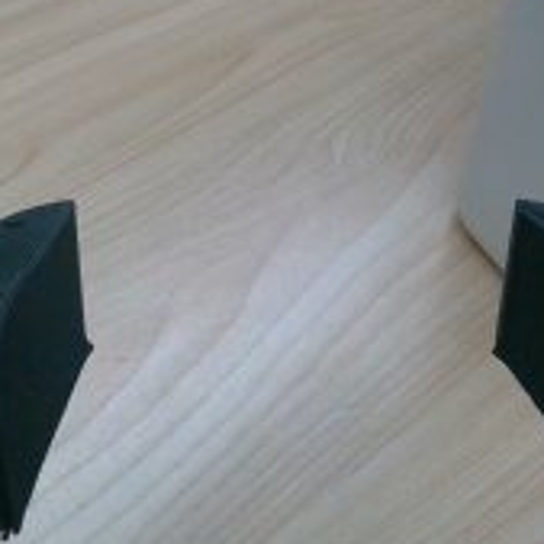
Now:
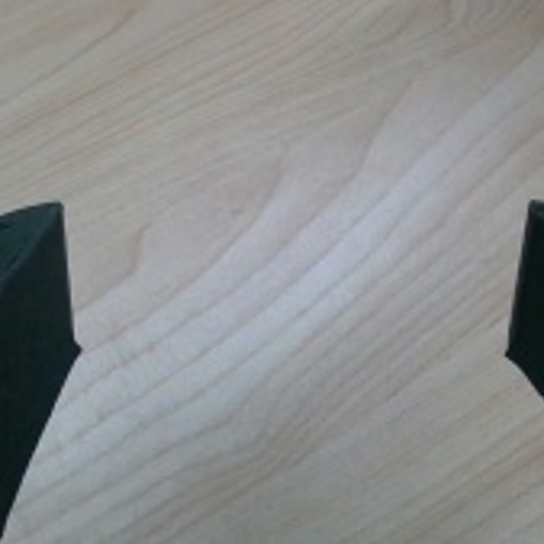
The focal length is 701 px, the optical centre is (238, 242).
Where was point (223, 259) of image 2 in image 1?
[105, 409]
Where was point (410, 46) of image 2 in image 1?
[293, 187]
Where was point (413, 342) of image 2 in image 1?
[279, 492]
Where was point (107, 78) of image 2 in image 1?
hidden
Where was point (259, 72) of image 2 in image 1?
[151, 215]
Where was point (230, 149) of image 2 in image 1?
[118, 295]
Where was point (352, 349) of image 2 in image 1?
[222, 500]
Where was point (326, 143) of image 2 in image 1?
[209, 287]
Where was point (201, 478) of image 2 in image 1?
out of view
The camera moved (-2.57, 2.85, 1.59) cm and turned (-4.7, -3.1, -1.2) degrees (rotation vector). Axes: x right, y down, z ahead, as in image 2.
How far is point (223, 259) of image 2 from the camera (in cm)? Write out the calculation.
In image 1: (105, 409)
Lens distortion: small
Corrected for the turn = (105, 409) rotated by (4.7, 3.1, 1.2) degrees = (143, 346)
Disparity in y = 346 − 259 = 87 px
Pixels from centre = 346 − 242 = 104 px
Depth = (focal length × move down − pixels from centre × move ahead) ÷ disparity = (701 × 2.85 − 104 × 1.59) ÷ 87 = (1997.85 − 165.36) ÷ 87 = 1832.49 ÷ 87 = 21.1 cm
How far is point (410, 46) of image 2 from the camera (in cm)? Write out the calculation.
In image 1: (293, 187)
Lens distortion: small
Corrected for the turn = (293, 187) rotated by (4.7, 3.1, 1.2) degrees = (334, 130)
Disparity in y = 130 − 46 = 84 px
Pixels from centre = 130 − 242 = -112 px
Depth = (focal length × move down − pixels from centre × move ahead) ÷ disparity = (701 × 2.85 − (-112) × 1.59) ÷ 84 = (1997.85 − (-178.08)) ÷ 84 = 2175.93 ÷ 84 = 25.9 cm
